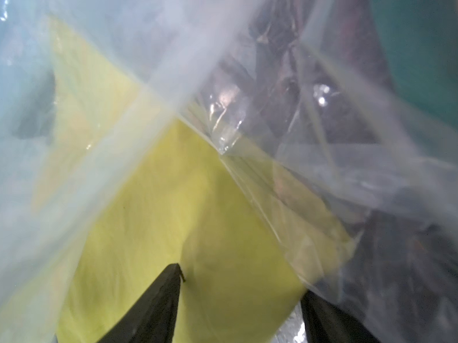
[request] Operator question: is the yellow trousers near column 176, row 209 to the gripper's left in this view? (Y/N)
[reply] Y
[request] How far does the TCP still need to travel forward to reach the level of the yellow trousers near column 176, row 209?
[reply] About 2 cm
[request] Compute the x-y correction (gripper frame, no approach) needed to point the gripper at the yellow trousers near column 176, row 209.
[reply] Left by 3 cm, up by 2 cm
